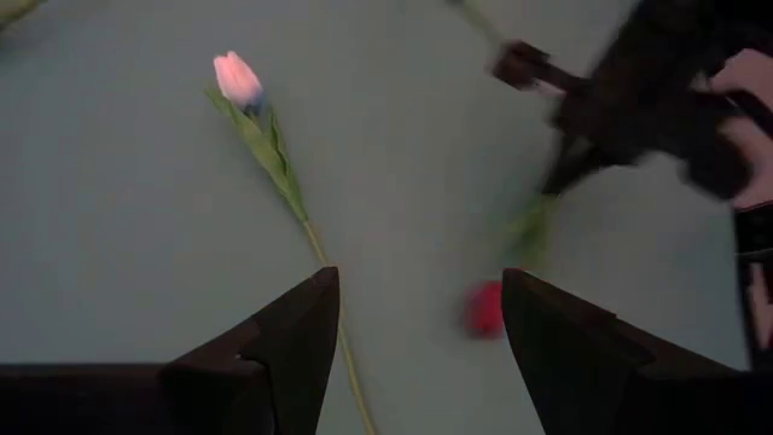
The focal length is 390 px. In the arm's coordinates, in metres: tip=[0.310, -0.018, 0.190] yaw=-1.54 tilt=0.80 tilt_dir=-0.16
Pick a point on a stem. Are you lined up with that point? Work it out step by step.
Stem: pixel (307, 224)
Spot straight below the gripper: (353, 358)
Error right in the picture ≈ -0.042 m
Error up in the picture ≈ 0.099 m
Picture right, in the arm's axes = (cos(yaw), sin(yaw)) = (cos(-1.54), sin(-1.54)) = (0.031, -1.000)
Picture up, in the arm's axes = (-sin(yaw), cos(yaw)) = (1.000, 0.031)
Move = error right * picture right + error up * picture up = -0.042 * (0.031, -1.000) + 0.099 * (1.000, 0.031) = (0.098, 0.045) m
Goal = tip + move = (0.310, -0.018) + (0.098, 0.045) = (0.408, 0.027) m
Length of the move = sqrt(0.098^2 + 0.045^2) = 0.108 m
Lined up (within 0.02 m)? 0.108 >= 0.02, so no
